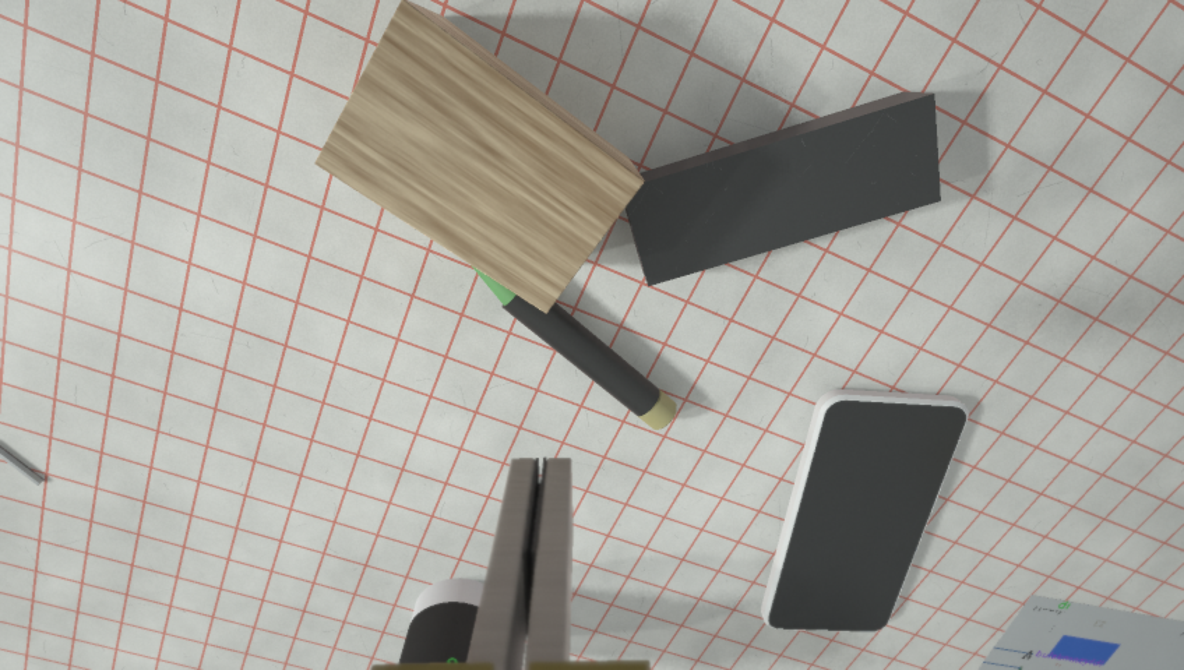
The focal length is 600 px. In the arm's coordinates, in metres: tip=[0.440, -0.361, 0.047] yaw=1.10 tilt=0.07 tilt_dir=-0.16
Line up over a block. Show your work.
Block: pixel (478, 158)
Where the gripper would land: (554, 306)
Error right in the picture ~ -0.018 m
Error up in the picture ~ 0.062 m
Picture right, in the arm's axes = (cos(yaw), sin(yaw)) = (cos(1.10), sin(1.10)) = (0.454, 0.891)
Picture up, in the arm's axes = (-sin(yaw), cos(yaw)) = (-0.891, 0.454)
Move = error right * picture right + error up * picture up = -0.018 * (0.454, 0.891) + 0.062 * (-0.891, 0.454) = (-0.063, 0.012) m
New position = tip + move = (0.440, -0.361) + (-0.063, 0.012) = (0.377, -0.349) m
Length of the move = sqrt((-0.063)**2 + 0.012**2) = 0.064 m
Already lined up (within 0.02 m)? 0.064 >= 0.02, so no
